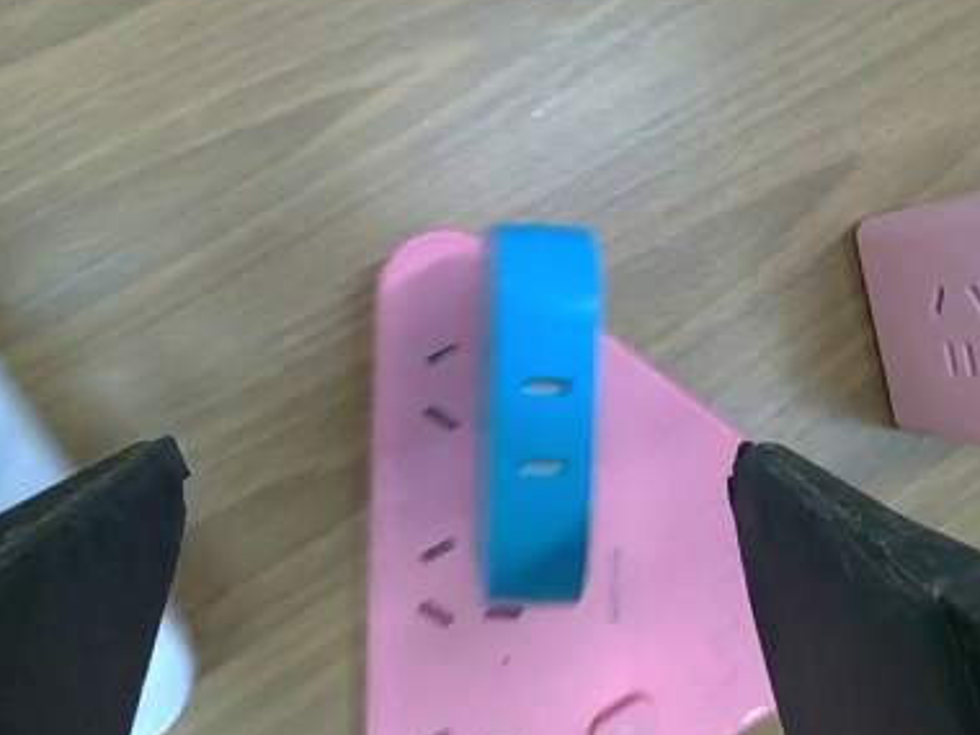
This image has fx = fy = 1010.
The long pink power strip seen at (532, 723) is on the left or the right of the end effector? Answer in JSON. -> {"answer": "right"}
